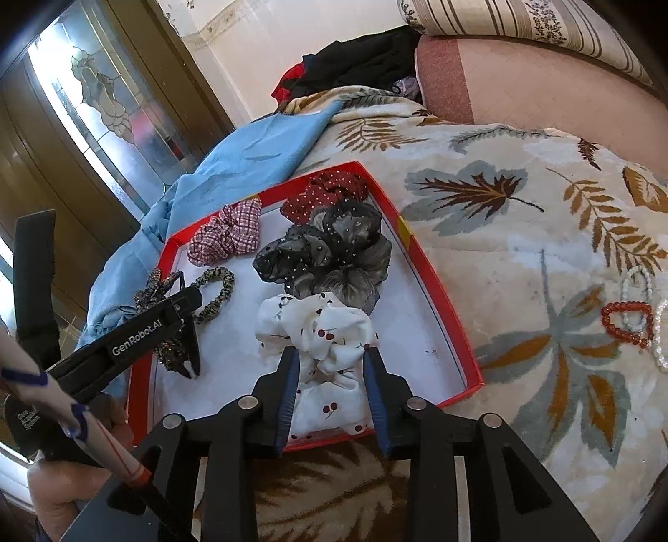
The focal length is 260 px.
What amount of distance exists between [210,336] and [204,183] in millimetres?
359

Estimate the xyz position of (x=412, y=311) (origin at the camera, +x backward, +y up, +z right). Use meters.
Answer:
(-0.170, -0.016, 0.057)

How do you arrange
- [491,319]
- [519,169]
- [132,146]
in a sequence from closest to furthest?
[491,319] → [519,169] → [132,146]

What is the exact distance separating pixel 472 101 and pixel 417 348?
1.547ft

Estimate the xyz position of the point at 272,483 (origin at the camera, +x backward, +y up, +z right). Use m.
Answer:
(-0.125, -0.124, -0.036)

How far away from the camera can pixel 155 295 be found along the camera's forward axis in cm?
17.3

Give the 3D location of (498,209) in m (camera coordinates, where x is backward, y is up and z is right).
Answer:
(-0.195, 0.073, 0.159)

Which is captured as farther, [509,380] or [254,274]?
[254,274]

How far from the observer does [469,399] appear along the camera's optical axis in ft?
0.409

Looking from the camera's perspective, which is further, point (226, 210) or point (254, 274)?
point (226, 210)

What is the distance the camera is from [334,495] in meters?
0.112

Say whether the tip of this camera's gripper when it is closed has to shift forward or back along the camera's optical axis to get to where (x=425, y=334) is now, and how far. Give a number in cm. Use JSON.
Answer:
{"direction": "forward", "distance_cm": 2.8}

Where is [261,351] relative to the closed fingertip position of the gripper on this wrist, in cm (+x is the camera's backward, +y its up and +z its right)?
(-1.4, -0.1, -4.1)

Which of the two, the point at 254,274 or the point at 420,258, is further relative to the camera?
the point at 254,274

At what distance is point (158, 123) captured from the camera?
2.212 ft

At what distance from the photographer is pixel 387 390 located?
0.086 meters

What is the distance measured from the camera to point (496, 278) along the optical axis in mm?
159

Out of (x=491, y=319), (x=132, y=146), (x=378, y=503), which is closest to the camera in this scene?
(x=378, y=503)

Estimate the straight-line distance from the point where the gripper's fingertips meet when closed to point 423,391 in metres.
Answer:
0.061

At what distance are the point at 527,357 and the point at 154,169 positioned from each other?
1.128 meters

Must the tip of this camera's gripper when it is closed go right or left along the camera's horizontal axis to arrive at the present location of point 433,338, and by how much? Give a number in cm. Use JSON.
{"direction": "right", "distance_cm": 6.6}

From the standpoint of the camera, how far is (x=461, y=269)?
0.578 feet

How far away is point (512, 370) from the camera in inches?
4.81

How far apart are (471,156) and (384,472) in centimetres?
34.5

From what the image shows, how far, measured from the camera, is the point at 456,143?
28.9cm

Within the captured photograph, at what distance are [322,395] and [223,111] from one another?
1.215 metres

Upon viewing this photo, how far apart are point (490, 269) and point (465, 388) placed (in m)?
0.091
